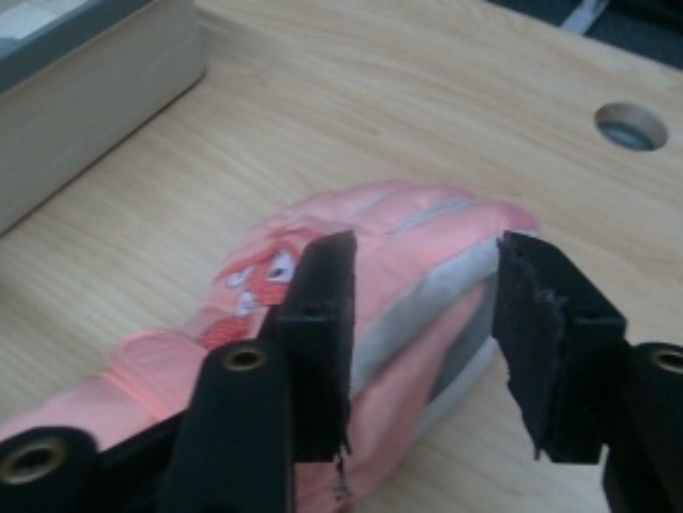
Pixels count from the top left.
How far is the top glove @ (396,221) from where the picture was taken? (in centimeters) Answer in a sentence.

Measured from the camera, the top glove @ (396,221) is 18.6 cm away.

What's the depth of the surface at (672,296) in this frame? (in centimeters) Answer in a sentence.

The surface at (672,296) has a depth from the camera of 26.7 cm.

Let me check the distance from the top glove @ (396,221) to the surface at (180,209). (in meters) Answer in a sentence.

A straight line from the top glove @ (396,221) to the surface at (180,209) would be 0.162 m long.

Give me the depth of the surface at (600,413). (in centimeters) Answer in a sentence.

In camera coordinates, the surface at (600,413) has a depth of 7.5 cm.

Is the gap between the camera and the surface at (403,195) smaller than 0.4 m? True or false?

True.

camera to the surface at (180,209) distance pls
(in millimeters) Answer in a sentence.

Relative to the camera, the surface at (180,209) sits at a depth of 303 mm.

